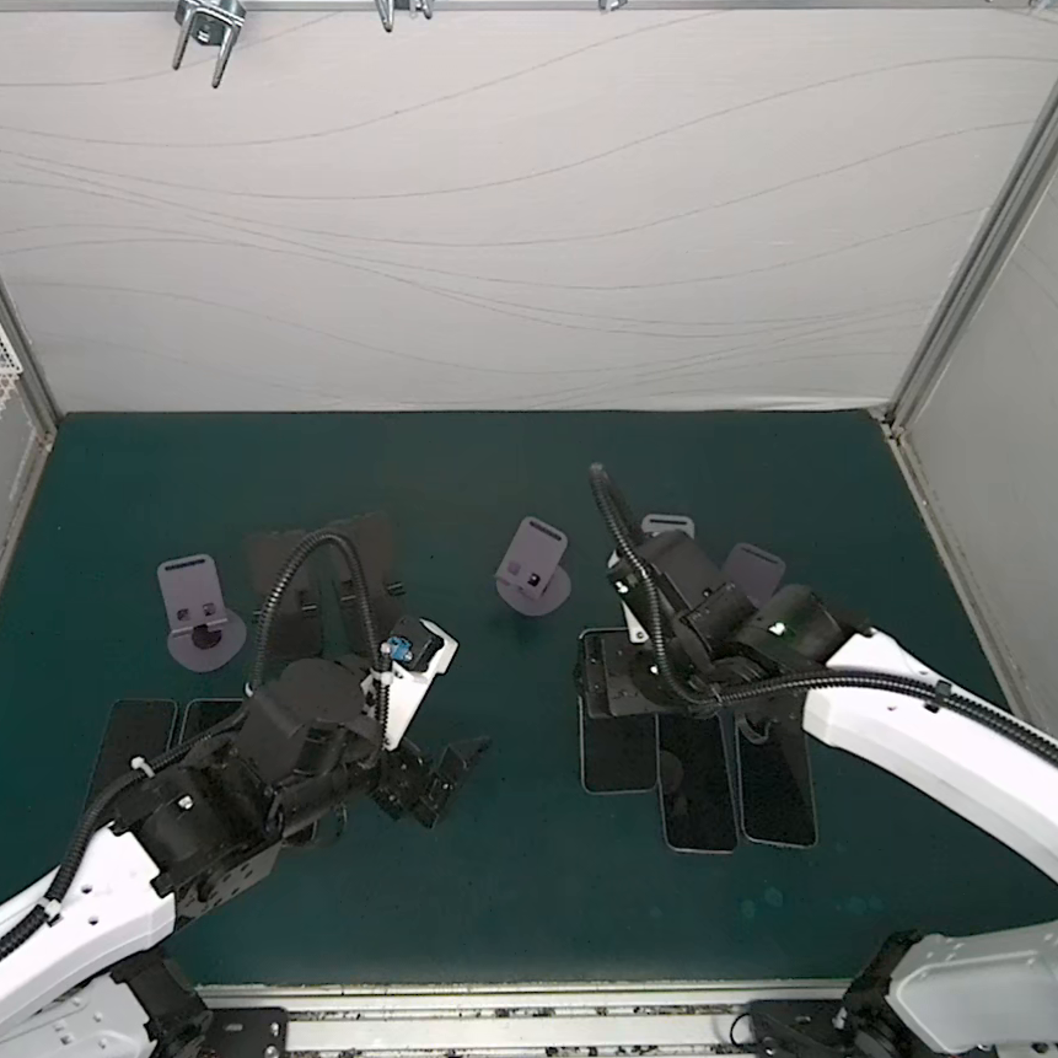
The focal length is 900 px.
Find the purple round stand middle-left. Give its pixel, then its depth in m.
(202, 627), 0.969 m
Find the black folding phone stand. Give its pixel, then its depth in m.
(280, 564), 0.957 m
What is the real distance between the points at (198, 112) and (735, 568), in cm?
74.5
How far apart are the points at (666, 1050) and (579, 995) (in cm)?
8.2
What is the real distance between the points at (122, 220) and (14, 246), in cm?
14.2
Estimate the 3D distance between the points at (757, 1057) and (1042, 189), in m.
0.93
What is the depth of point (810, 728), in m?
0.56
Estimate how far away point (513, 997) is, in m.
0.79
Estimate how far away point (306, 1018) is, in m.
0.78
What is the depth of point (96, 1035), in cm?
60.3
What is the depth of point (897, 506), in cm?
116.5
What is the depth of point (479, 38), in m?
0.88
